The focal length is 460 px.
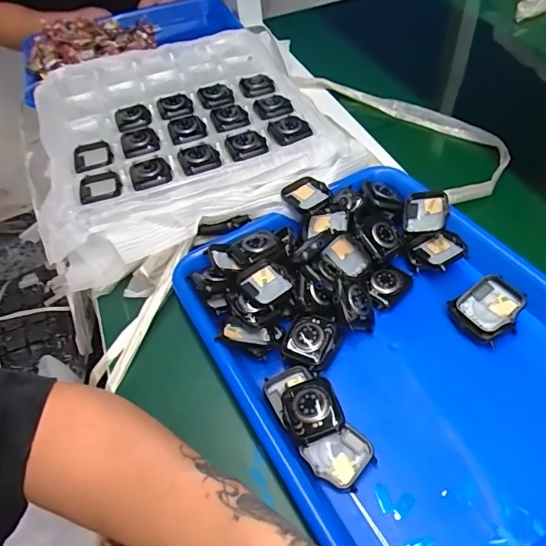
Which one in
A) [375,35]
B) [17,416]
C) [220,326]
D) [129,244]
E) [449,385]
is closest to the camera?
[17,416]

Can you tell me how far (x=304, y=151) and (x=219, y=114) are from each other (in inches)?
4.26

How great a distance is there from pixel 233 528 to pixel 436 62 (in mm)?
960

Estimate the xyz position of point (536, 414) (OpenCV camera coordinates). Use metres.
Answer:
(0.184, 0.098, 0.324)

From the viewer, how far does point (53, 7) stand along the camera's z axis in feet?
3.248

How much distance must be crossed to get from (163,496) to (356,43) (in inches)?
36.81

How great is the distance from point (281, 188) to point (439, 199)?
0.481 ft

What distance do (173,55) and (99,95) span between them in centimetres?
11.8

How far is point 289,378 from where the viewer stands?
34.8cm

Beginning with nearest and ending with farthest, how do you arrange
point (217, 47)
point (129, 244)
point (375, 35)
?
point (129, 244) → point (217, 47) → point (375, 35)

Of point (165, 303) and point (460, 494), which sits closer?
point (460, 494)

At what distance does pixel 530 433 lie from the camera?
31.7 cm

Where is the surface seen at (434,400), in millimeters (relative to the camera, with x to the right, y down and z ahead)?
(118, 93, 340)

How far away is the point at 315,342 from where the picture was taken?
0.355m

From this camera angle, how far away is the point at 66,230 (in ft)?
1.396

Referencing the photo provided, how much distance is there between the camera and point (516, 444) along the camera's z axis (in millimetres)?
314

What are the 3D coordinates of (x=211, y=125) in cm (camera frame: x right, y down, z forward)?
(-6.8, -16.4, 51.7)

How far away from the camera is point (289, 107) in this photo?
51.0cm

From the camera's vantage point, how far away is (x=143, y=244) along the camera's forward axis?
1.384ft

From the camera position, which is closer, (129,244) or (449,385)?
(449,385)

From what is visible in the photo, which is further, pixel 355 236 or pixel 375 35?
pixel 375 35

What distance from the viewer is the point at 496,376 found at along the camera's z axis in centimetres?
34.3

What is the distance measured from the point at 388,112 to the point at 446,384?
1.189ft
